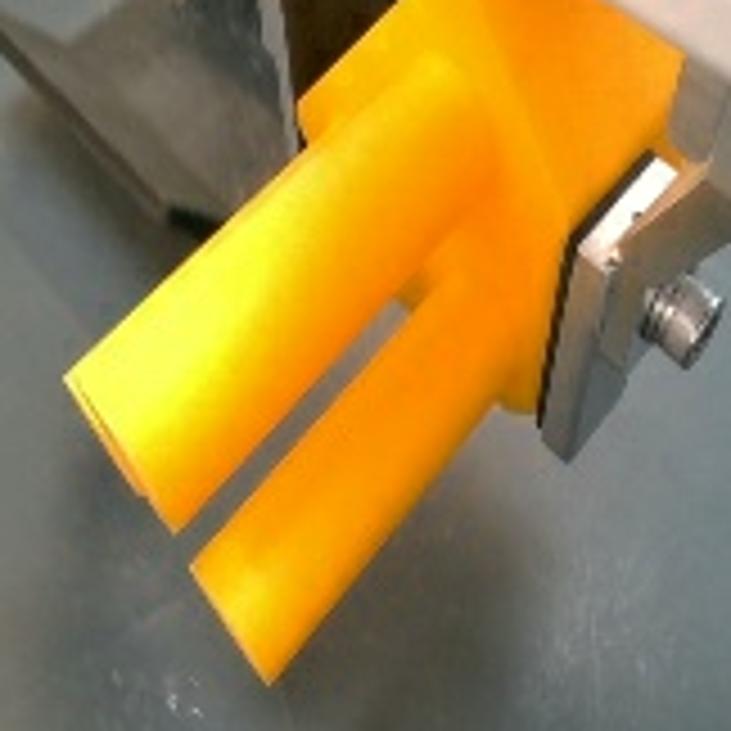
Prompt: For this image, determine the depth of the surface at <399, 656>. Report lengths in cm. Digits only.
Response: 18.7

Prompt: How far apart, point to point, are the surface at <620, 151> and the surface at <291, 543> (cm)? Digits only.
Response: 7.4

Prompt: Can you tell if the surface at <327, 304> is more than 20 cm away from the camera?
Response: no

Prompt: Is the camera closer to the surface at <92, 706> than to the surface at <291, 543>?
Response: no

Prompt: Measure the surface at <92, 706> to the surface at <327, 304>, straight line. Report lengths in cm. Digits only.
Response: 12.6

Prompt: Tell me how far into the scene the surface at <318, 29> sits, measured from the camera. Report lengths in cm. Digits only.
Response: 15.4

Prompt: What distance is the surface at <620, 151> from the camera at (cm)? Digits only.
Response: 11.8

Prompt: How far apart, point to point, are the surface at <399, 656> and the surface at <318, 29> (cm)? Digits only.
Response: 11.9

